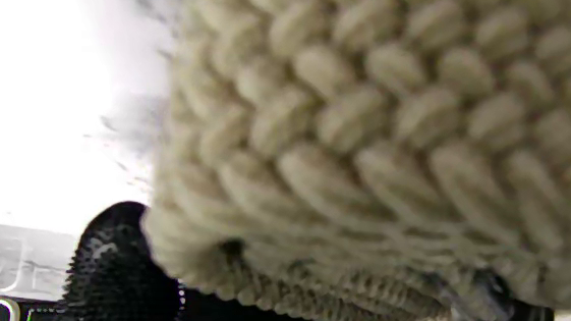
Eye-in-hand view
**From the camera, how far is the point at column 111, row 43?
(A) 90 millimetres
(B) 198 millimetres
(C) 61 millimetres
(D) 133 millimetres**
A

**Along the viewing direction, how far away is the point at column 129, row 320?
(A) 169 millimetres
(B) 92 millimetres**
B

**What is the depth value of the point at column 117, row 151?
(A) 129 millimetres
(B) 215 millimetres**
A

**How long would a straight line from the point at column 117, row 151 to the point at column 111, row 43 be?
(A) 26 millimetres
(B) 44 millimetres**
B

